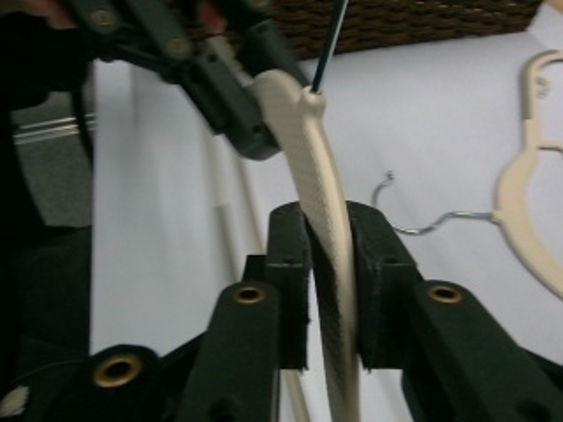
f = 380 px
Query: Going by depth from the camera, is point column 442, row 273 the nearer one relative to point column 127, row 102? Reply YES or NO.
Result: YES.
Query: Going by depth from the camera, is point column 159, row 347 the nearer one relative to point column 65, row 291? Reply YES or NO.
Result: YES.
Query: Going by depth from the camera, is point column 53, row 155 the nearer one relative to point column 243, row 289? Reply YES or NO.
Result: NO.
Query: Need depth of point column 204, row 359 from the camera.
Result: About 5.4 centimetres.
